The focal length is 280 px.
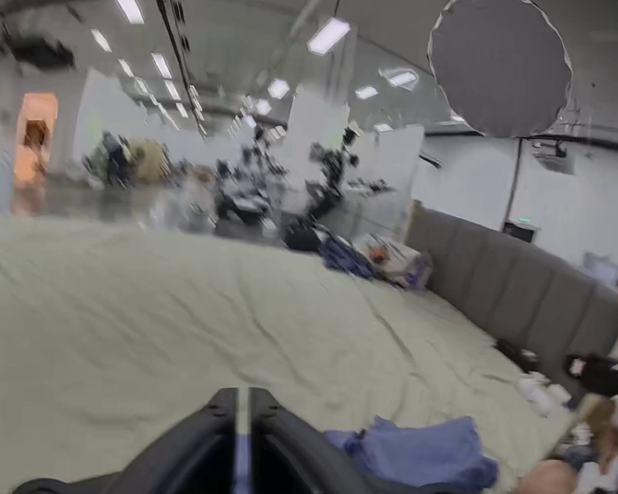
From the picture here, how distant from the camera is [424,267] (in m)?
1.201

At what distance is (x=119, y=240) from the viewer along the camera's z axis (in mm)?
801

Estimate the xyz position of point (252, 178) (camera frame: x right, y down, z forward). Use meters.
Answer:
(-0.862, -1.102, 4.339)

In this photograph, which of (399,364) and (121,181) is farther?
(121,181)

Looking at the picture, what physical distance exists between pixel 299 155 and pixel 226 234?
11.456 feet

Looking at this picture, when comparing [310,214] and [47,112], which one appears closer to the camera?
[310,214]

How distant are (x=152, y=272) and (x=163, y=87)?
8080 millimetres

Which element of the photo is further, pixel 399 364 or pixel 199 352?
pixel 399 364

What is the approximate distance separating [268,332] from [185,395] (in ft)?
0.800

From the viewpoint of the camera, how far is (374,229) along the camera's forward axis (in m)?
3.531

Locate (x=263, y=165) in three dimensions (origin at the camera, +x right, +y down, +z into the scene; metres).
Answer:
(-0.681, -1.289, 4.279)

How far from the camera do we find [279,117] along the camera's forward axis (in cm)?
762.6

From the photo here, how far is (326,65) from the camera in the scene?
594.6 cm

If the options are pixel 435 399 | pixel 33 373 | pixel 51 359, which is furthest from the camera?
pixel 435 399

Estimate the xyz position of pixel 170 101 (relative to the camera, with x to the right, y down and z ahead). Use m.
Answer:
(-3.644, -4.229, 6.574)

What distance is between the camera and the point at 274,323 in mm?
581

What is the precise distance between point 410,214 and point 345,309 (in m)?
0.856

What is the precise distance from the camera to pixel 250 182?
4378mm

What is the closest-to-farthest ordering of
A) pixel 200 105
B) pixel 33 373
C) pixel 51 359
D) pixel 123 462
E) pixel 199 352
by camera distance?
pixel 123 462 < pixel 33 373 < pixel 51 359 < pixel 199 352 < pixel 200 105

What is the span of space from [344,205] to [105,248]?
3.930 meters

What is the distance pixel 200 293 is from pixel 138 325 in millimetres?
208

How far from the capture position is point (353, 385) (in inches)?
17.43

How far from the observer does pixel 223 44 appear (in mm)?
6149
